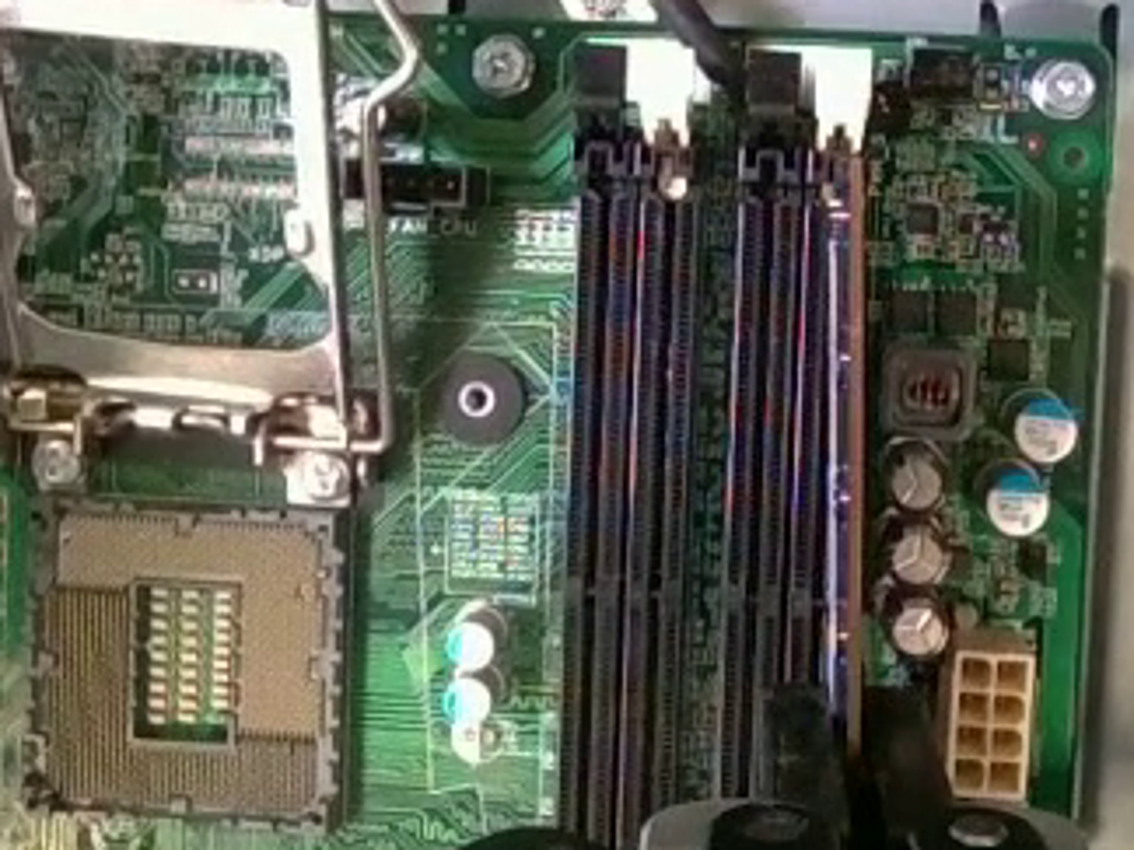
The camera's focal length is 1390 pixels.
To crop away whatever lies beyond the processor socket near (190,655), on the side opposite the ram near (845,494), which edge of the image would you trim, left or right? Left.
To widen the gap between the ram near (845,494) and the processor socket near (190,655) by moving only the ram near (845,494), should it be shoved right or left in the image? Right.
